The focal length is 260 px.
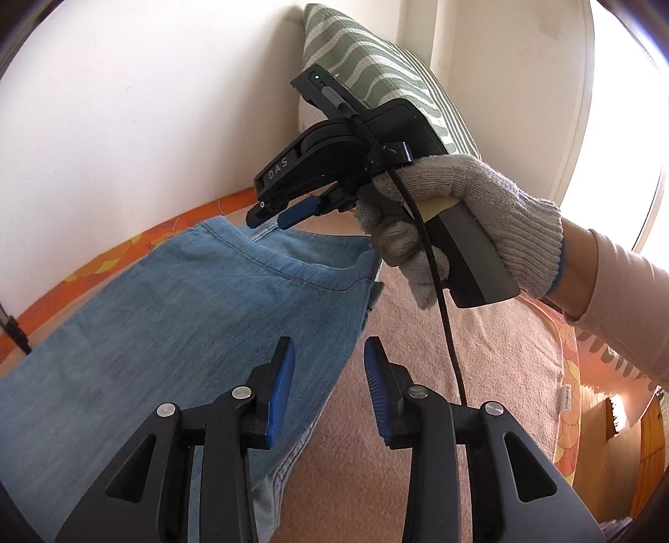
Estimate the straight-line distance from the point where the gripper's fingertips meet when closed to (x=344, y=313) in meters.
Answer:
0.076

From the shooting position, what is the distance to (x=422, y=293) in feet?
0.503

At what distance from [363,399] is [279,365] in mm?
100

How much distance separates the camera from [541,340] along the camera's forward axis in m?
0.215

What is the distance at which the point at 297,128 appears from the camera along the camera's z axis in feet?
1.578

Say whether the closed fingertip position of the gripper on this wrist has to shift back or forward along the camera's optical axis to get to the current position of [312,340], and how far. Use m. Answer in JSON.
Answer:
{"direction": "forward", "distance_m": 0.058}

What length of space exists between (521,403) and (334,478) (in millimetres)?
170

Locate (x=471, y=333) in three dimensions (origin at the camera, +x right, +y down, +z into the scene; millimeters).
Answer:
(140, 54, 223)

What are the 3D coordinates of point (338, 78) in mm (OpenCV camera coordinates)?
(16, -349, 348)

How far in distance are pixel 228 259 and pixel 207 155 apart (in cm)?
24.7

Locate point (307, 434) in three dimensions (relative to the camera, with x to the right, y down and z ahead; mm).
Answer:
(-14, 96, 138)

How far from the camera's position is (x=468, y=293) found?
0.129 m

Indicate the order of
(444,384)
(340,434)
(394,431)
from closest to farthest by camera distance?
(394,431) < (340,434) < (444,384)

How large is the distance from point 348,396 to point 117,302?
9.55 inches

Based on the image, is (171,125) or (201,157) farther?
(201,157)

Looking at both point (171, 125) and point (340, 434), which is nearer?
point (340, 434)

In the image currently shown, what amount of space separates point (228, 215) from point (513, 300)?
0.433m

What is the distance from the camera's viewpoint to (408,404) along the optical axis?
7.4 centimetres

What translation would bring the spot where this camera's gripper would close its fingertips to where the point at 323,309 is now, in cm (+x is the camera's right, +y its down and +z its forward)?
(-0.5, -1.0, 8.0)

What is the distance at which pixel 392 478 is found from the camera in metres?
0.122

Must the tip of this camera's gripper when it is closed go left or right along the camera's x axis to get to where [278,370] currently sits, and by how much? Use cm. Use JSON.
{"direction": "left", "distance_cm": 1.9}

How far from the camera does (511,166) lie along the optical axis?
2.470 ft

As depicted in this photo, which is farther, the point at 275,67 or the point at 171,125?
the point at 275,67

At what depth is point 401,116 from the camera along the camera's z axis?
4.85 inches

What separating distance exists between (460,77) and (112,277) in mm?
1259

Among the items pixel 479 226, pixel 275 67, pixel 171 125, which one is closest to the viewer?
pixel 479 226

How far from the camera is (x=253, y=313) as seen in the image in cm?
20.6
